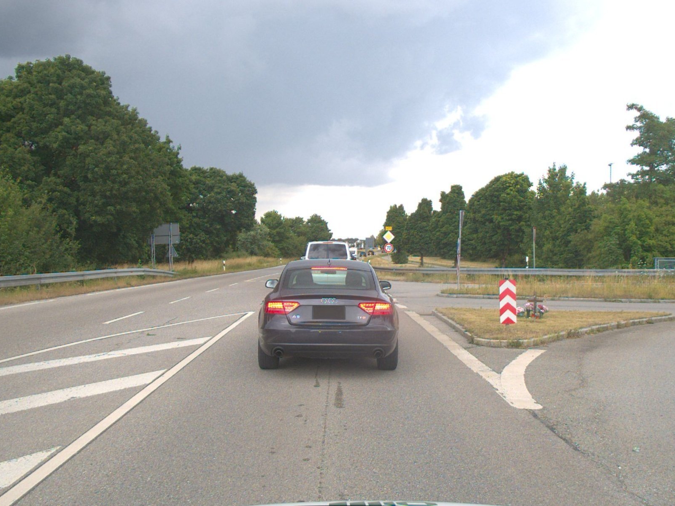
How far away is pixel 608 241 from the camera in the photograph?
35709 mm

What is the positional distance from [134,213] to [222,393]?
31.6 meters

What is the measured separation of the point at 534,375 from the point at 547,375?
0.16 meters

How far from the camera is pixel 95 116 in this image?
39.0 m

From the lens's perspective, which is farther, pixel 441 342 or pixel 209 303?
pixel 209 303

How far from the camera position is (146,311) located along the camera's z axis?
694 inches

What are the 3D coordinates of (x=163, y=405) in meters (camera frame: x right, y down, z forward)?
(-1.73, 1.45, 6.84)

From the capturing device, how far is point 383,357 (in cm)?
811

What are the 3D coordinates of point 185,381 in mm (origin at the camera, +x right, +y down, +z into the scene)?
(-1815, 1467, 8173)

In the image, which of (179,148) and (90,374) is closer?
(90,374)

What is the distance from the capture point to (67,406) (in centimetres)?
673

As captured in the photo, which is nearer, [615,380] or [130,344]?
[615,380]

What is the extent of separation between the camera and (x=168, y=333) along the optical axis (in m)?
12.8

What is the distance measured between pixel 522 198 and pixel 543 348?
55.2 metres

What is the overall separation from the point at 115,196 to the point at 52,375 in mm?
29104

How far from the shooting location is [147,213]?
1597 inches

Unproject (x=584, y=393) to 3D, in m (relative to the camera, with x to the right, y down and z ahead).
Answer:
(2.70, 1.47, 7.44)

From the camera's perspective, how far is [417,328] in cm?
1381

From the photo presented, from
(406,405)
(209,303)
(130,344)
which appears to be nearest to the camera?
(406,405)

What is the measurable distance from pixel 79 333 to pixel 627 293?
1898 centimetres

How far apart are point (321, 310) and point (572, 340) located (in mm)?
6008

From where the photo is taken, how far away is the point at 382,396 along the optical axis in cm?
748

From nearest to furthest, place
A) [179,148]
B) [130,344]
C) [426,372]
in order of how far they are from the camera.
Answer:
[426,372]
[130,344]
[179,148]
